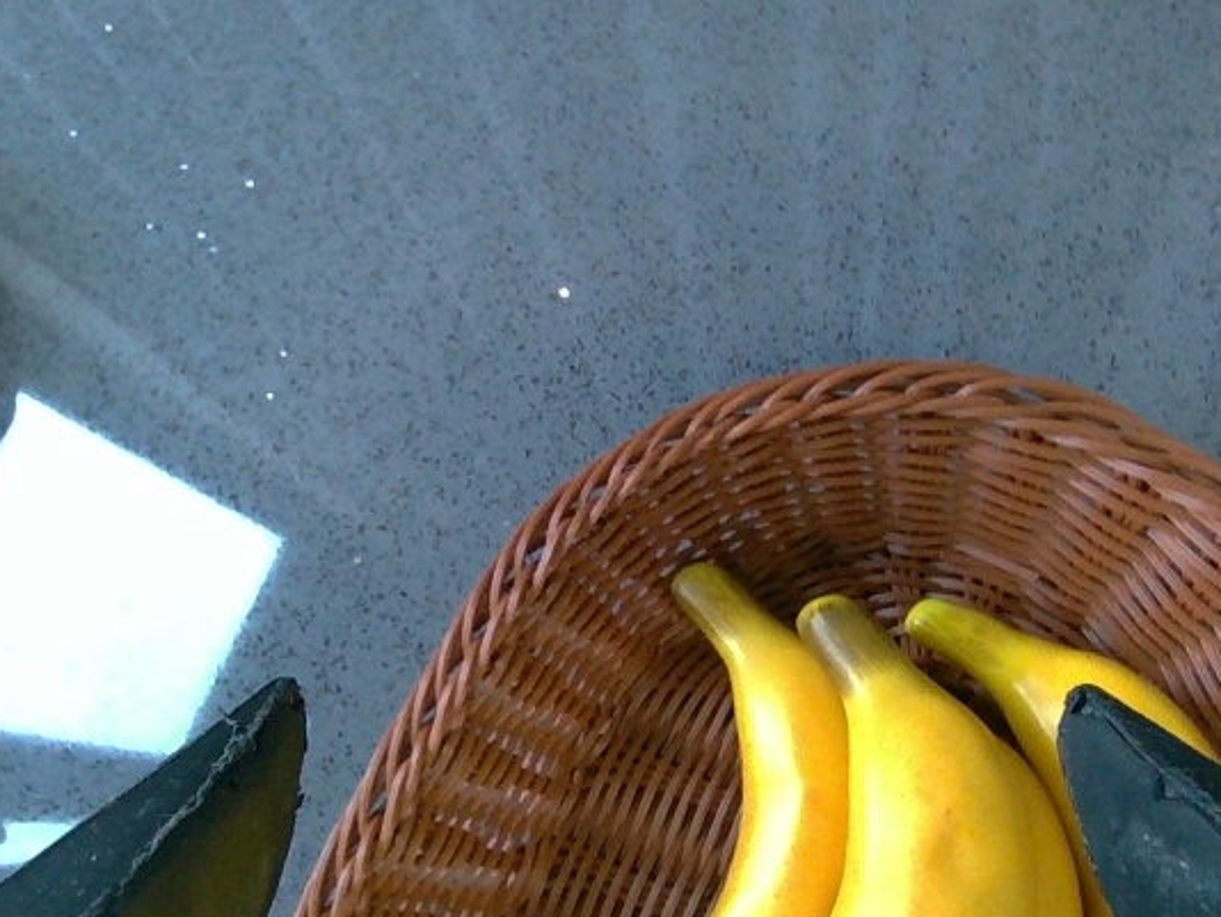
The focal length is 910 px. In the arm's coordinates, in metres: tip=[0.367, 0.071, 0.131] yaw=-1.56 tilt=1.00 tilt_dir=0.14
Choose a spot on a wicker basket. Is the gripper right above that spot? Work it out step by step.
Wicker basket: pixel (520, 870)
Where the gripper would land: (745, 844)
Offset right in the image: about -0.067 m
Offset up in the image: about -0.003 m
Image right, in the arm's axes = (cos(yaw), sin(yaw)) = (cos(-1.56), sin(-1.56)) = (0.011, -1.000)
Image up, in the arm's axes = (-sin(yaw), cos(yaw)) = (1.000, 0.011)
Move = offset right * image right + offset up * image up = -0.067 * (0.011, -1.000) + (-0.003) * (1.000, 0.011) = (-0.004, 0.067) m
Goal = tip + move = (0.367, 0.071) + (-0.004, 0.067) = (0.363, 0.138) m
Distance to move = sqrt((-0.004)^2 + 0.067^2) = 0.067 m
Lined up (within 0.02 m)? 0.067 >= 0.02, so no
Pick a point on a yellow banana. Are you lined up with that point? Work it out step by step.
Yellow banana: pixel (1027, 671)
Where the gripper would land: (745, 844)
Offset right in the image: about 0.074 m
Offset up in the image: about 0.042 m
Image right, in the arm's axes = (cos(yaw), sin(yaw)) = (cos(-1.56), sin(-1.56)) = (0.011, -1.000)
Image up, in the arm's axes = (-sin(yaw), cos(yaw)) = (1.000, 0.011)
Move = offset right * image right + offset up * image up = 0.074 * (0.011, -1.000) + 0.042 * (1.000, 0.011) = (0.043, -0.074) m
Goal = tip + move = (0.367, 0.071) + (0.043, -0.074) = (0.410, -0.003) m
Distance to move = sqrt(0.043^2 + (-0.074)^2) = 0.086 m
Lined up (within 0.02 m)? 0.086 >= 0.02, so no
